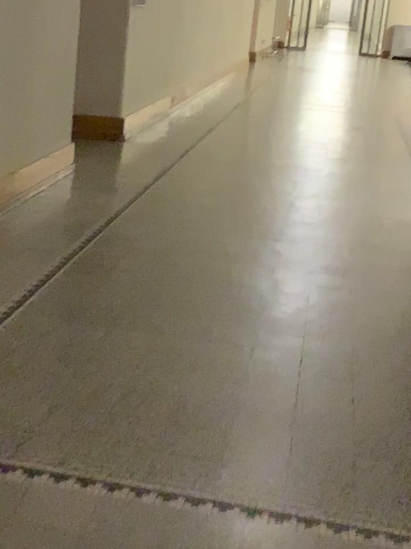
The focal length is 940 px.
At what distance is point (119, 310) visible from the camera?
13.4ft

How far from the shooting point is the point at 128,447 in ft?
9.61

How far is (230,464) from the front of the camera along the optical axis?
2.89 m

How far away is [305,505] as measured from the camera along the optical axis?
272cm

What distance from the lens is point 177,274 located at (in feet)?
15.1

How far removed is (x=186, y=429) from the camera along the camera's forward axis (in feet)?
10.1

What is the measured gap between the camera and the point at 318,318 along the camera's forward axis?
13.8 ft
